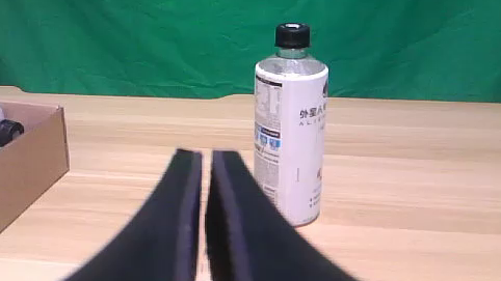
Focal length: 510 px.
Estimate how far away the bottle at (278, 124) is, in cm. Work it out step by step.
Actual span ≈ 6.3 cm
Edge pixels: (253, 124), (324, 125)
Apparent span = √((324 - 253)² + (125 - 124)²) = 71 px
Depth = focal length × actual span / apparent span = 510 × 6.3 / 71 = 45.3 cm
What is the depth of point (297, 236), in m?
0.083
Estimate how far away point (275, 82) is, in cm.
44.0
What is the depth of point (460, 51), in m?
1.021
